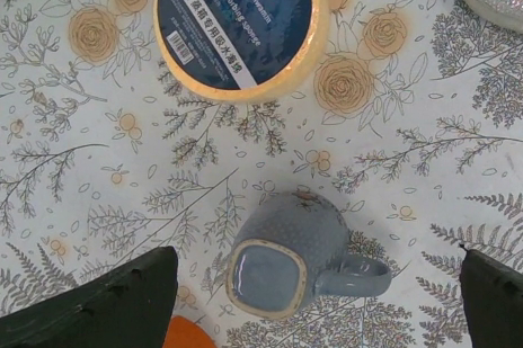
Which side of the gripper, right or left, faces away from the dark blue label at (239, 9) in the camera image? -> right
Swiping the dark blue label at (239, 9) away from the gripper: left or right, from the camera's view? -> left
